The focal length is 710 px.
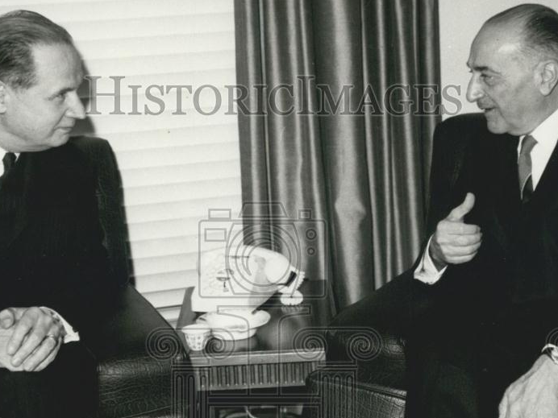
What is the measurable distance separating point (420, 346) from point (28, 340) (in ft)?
2.91

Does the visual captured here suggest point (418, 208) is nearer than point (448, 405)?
No

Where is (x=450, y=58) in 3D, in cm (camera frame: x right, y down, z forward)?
(43, -38, 182)

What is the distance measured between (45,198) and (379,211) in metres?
0.87

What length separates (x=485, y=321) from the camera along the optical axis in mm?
1680

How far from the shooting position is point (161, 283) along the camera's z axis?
6.31 feet

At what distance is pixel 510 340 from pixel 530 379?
99mm

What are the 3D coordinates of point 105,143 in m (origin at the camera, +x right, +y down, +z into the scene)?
(-0.45, -0.17, 1.82)

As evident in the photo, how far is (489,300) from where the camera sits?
1.70m

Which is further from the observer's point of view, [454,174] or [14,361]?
[454,174]

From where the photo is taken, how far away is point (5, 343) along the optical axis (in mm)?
1551

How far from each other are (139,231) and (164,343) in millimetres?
368

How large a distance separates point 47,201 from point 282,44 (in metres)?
0.72

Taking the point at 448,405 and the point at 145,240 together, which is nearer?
the point at 448,405

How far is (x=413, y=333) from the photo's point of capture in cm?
169

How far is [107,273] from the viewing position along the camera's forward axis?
180 centimetres

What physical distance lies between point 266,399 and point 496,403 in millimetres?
565

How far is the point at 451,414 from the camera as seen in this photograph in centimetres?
156

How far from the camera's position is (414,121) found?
1.85m

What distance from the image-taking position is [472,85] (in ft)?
5.76

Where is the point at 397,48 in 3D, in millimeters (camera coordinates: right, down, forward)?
(308, -416, 1872)
